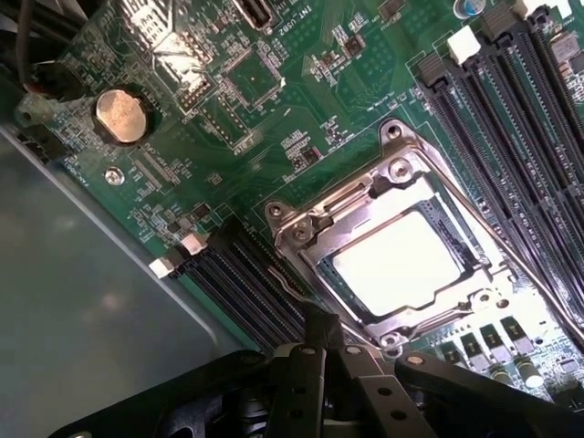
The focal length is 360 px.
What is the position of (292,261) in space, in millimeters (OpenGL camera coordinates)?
(0, -17, -156)

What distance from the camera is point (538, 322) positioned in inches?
6.41

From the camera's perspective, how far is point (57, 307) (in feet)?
0.54

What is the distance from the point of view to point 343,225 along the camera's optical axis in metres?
0.14

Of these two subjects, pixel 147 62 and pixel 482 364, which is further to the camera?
pixel 482 364

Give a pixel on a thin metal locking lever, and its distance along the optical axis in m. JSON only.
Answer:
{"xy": [538, 284], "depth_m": 0.152}

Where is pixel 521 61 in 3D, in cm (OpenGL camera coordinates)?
(7.4, 5.2, -11.4)

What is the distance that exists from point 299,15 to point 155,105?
0.06 meters

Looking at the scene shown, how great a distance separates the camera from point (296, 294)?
167mm

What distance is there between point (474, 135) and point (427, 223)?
36mm

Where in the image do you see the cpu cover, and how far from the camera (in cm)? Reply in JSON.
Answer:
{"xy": [360, 195], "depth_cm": 13.7}

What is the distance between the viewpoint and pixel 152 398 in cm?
8.3

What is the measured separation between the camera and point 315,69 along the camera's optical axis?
12.5 centimetres

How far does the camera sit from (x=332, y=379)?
10.9cm

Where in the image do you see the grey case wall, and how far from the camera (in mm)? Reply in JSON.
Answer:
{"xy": [83, 311], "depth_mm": 162}

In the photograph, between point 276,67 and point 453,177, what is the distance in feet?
0.25

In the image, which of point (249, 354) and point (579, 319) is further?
point (579, 319)

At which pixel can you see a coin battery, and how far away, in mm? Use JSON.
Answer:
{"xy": [121, 115], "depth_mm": 134}

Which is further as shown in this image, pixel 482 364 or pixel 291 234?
pixel 482 364

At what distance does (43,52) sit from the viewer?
0.13 m

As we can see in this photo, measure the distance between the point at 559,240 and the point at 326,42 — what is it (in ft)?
0.39
